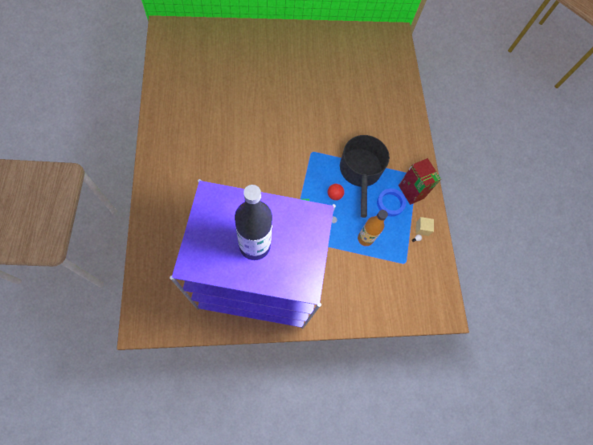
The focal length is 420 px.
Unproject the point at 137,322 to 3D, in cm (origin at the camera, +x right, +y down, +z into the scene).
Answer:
(-50.7, 32.0, 133.7)

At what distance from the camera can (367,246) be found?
148.9cm

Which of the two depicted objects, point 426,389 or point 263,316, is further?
point 426,389

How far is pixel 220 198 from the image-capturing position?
1054mm

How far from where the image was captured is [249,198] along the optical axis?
73.2 cm

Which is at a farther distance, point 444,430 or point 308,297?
point 444,430

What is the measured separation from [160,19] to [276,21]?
19.45 inches

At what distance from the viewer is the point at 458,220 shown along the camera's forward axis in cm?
229.2

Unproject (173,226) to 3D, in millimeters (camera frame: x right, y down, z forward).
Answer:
(-428, 16, 1462)

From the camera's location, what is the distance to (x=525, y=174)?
2433mm

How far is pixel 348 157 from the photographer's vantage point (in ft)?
5.29

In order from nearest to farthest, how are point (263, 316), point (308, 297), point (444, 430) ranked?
point (308, 297) < point (263, 316) < point (444, 430)

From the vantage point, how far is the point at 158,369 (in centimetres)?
190.2

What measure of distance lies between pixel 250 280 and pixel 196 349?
3.681ft

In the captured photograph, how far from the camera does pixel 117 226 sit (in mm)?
2130

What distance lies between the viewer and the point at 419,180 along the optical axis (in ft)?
4.72

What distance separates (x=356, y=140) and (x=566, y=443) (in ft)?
5.64

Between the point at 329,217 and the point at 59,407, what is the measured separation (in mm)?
1576

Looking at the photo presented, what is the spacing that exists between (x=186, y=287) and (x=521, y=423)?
1754 millimetres

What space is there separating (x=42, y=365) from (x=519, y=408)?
2.20 m

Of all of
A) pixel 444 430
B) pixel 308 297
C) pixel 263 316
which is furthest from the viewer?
pixel 444 430

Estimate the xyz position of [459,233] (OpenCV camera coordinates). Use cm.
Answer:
(88.4, 6.0, 226.4)
